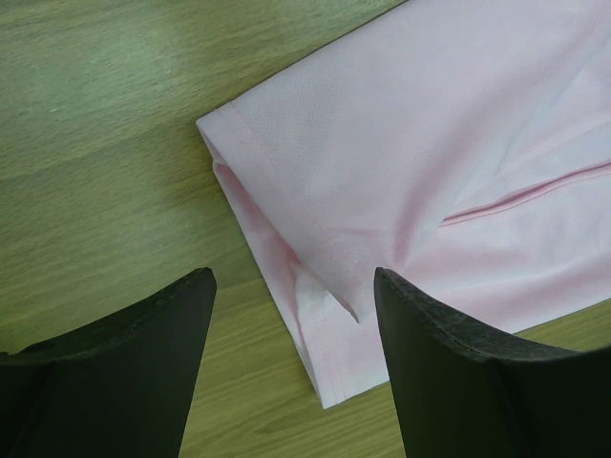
checking depth order, the spot at [28, 210] or the spot at [106, 361] nearer the camera? the spot at [106, 361]
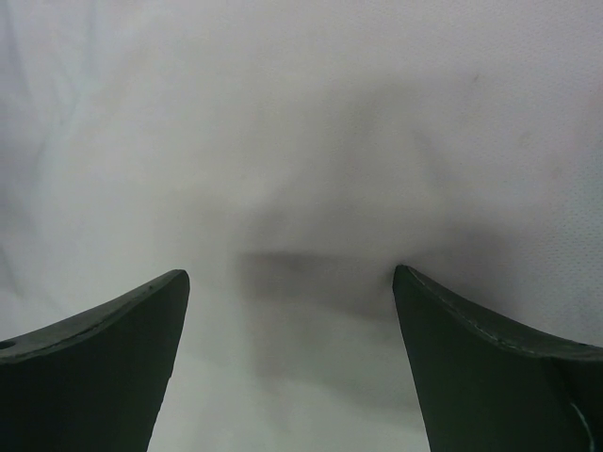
checking depth order, the spot at [281, 178] or the spot at [497, 263] nearer the camera? the spot at [497, 263]
